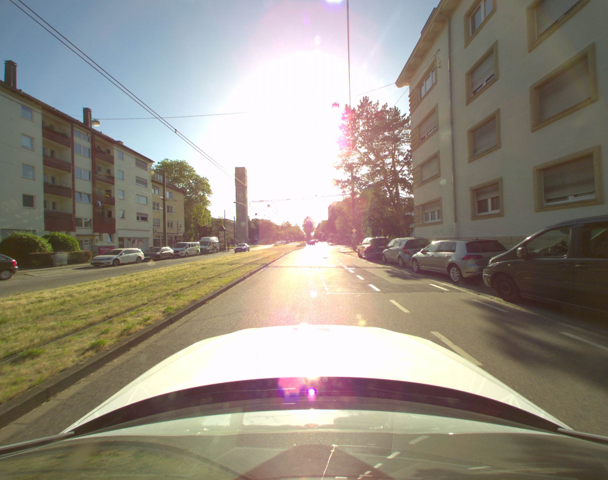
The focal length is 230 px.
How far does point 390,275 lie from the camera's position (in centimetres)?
960

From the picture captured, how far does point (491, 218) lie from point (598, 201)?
4185 mm

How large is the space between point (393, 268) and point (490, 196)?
585 cm

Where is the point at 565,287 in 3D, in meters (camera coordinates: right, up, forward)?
(4.65, -0.88, 4.11)

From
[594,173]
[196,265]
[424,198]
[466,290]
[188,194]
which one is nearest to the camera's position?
[466,290]

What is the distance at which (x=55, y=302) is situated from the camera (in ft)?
17.6

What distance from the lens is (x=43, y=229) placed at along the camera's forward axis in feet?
73.4

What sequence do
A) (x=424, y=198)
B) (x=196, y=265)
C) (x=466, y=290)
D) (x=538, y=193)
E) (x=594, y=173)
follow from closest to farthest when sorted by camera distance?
(x=466, y=290)
(x=594, y=173)
(x=538, y=193)
(x=196, y=265)
(x=424, y=198)

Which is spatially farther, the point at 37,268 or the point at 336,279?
the point at 37,268

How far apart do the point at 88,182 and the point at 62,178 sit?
232 centimetres

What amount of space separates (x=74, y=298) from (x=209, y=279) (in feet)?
11.4

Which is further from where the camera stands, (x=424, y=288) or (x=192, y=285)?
(x=192, y=285)

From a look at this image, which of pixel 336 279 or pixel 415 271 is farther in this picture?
pixel 415 271

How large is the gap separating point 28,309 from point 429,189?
19.6m

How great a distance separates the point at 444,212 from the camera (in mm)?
14928

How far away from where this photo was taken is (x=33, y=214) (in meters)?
21.5

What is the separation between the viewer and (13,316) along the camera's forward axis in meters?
4.24

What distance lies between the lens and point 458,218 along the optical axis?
13.6 metres

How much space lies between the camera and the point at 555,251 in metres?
4.47

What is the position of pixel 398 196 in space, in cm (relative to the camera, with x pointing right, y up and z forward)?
(1198, 552, 3022)

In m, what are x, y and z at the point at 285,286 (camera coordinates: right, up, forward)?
(-0.73, -1.54, 7.44)

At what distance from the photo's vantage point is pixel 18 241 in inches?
720

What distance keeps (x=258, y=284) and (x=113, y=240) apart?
33.0 metres
